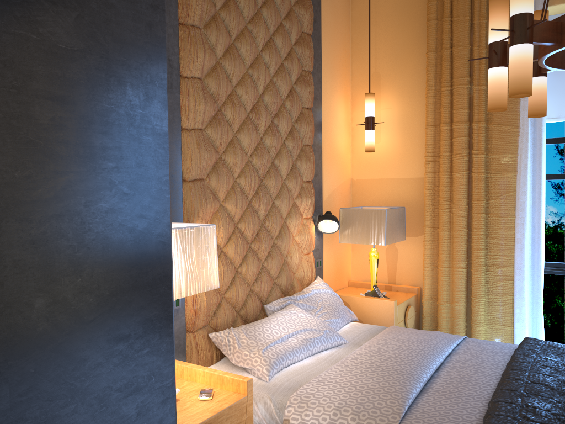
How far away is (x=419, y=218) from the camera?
4492 mm

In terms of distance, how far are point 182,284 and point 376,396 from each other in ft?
3.64

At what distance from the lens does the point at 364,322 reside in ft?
13.4

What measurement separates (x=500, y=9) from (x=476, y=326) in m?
2.63

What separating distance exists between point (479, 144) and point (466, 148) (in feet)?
0.33

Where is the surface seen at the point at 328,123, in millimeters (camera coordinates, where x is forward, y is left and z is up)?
(4389, -408, 887)

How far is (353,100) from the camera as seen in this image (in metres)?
4.77

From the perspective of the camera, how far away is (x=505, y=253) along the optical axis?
3.98 m

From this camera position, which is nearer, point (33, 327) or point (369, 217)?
point (33, 327)

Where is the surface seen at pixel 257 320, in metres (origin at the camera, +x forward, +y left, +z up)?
(3.42, 0.18, -0.69)

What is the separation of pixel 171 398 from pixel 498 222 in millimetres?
3539

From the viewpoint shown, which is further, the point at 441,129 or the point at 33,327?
the point at 441,129

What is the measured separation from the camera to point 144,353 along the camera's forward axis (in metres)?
1.03

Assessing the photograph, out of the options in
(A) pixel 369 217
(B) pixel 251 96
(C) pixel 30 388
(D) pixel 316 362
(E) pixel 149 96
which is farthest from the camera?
(A) pixel 369 217

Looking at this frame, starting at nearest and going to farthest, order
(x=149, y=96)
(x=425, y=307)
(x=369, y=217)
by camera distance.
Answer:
(x=149, y=96)
(x=369, y=217)
(x=425, y=307)

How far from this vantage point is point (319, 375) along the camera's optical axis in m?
2.68

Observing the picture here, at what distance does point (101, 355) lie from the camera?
3.09ft

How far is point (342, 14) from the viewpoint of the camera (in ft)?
15.1

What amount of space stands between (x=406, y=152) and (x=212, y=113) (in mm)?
2225

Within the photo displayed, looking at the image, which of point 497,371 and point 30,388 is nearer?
point 30,388

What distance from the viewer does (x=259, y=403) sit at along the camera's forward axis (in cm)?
254

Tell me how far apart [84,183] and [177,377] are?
72.0 inches

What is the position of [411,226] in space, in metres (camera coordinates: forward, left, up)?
(4.53, -1.19, -0.04)
